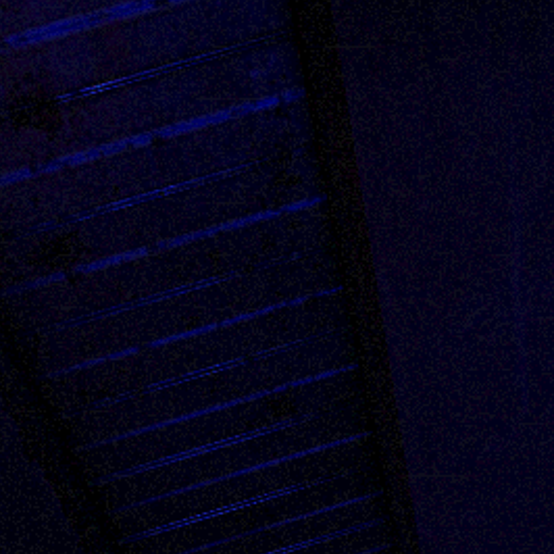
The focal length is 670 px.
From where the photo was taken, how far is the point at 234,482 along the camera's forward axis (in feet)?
9.11

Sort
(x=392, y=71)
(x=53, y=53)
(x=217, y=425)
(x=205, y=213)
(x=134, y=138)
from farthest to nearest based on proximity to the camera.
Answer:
(x=217, y=425) > (x=205, y=213) > (x=134, y=138) > (x=53, y=53) > (x=392, y=71)

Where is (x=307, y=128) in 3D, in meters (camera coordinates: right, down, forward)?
(0.09, -0.47, 2.24)

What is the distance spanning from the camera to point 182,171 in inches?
87.2

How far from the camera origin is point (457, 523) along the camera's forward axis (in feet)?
8.65

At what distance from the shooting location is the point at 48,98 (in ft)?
6.73

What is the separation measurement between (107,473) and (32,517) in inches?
13.5

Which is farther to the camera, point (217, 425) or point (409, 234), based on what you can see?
point (217, 425)

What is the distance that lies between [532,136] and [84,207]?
1393mm

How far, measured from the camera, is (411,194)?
2.01 metres

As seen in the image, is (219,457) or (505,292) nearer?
(505,292)

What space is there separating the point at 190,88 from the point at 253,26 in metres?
0.26

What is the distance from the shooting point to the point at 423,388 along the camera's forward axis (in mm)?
2318

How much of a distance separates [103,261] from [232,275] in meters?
0.45

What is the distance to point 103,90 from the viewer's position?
207 centimetres

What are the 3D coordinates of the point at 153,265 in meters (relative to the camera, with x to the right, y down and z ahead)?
(-0.43, -0.03, 2.32)

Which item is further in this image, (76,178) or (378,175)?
(76,178)

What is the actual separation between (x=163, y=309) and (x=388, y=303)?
0.81 metres

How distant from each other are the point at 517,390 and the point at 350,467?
32.8 inches

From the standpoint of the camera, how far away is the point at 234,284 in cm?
241

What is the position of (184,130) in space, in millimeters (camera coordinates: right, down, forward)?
(-298, -451, 2167)

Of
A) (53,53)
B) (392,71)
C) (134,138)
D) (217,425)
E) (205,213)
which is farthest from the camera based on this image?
(217,425)

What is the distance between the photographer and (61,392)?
2444mm
